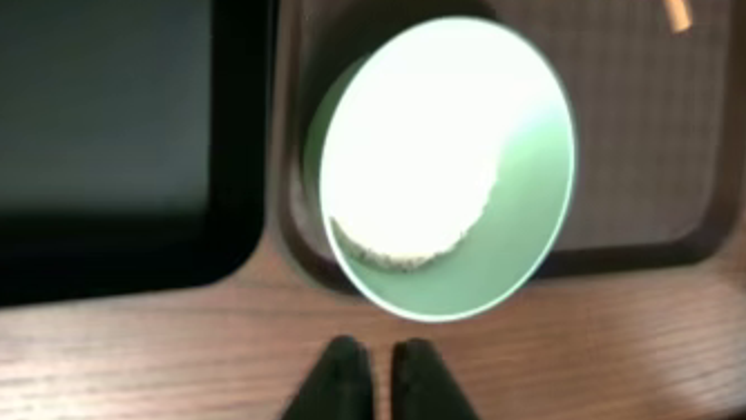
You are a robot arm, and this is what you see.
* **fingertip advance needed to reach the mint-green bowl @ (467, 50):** 21.8 centimetres
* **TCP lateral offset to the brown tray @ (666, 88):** right 16.2 centimetres
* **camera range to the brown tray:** 40.4 centimetres
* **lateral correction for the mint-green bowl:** right
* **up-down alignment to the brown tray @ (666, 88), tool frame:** down 9.0 centimetres
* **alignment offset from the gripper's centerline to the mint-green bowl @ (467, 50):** right 3.9 centimetres, down 3.6 centimetres
